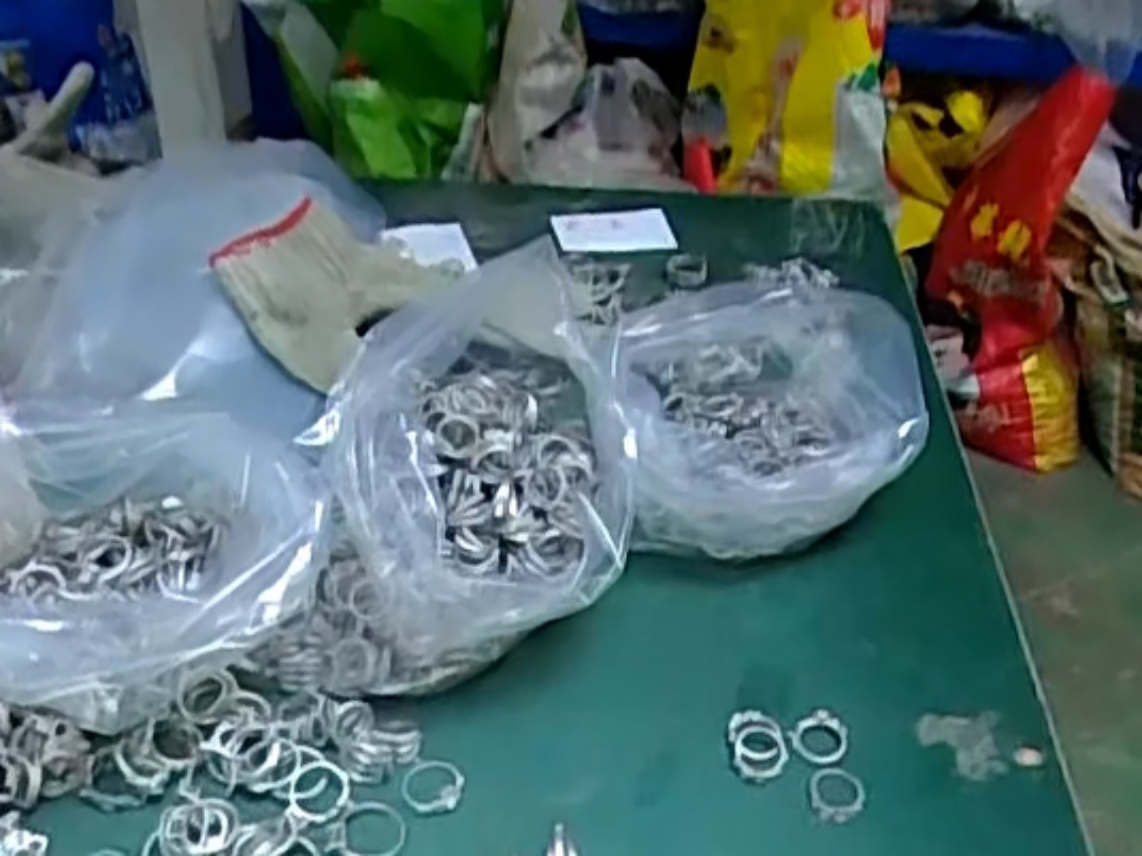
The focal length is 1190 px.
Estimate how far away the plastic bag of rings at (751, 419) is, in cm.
55.3
